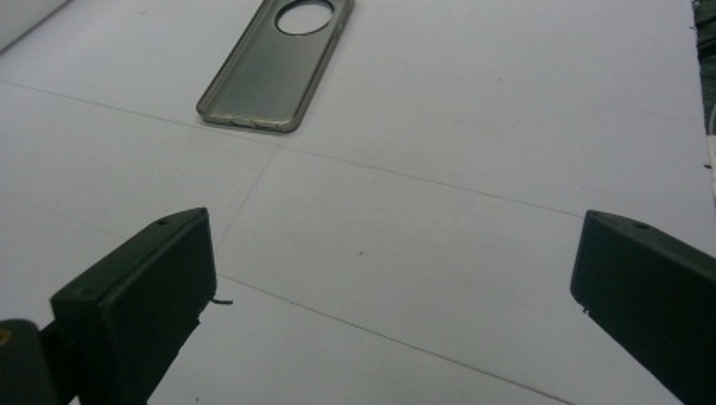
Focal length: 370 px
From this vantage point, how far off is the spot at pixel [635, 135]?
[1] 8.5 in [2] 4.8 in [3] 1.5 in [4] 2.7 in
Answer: [1] 8.5 in
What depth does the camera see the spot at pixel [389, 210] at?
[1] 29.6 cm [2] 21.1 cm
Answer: [2] 21.1 cm
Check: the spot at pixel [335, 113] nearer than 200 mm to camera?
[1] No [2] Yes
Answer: [1] No
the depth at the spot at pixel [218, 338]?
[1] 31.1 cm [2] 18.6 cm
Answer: [2] 18.6 cm
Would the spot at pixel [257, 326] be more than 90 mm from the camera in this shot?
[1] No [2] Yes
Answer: [2] Yes
